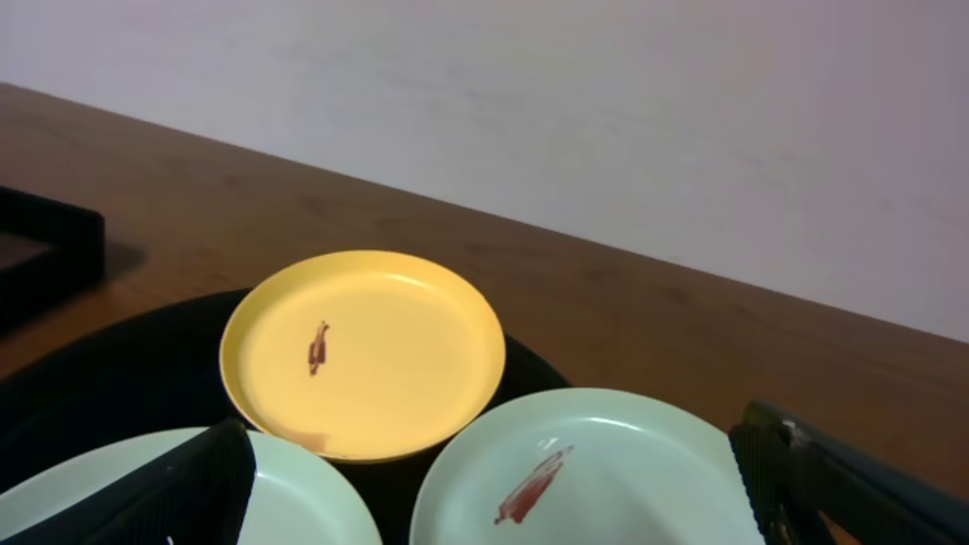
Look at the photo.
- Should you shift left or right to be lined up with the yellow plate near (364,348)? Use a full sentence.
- To line up with the yellow plate near (364,348), the gripper must shift left.
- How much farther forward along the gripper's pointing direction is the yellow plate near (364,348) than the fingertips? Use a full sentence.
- Depth-wise, along the approach, the yellow plate near (364,348) lies in front of the fingers by 219 millimeters.
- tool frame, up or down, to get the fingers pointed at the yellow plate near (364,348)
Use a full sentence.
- In gripper coordinates, the vertical direction toward the yellow plate near (364,348) is down.
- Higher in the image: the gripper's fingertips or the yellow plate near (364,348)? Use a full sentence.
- In the image, the yellow plate near (364,348) appears higher than the gripper's fingertips.
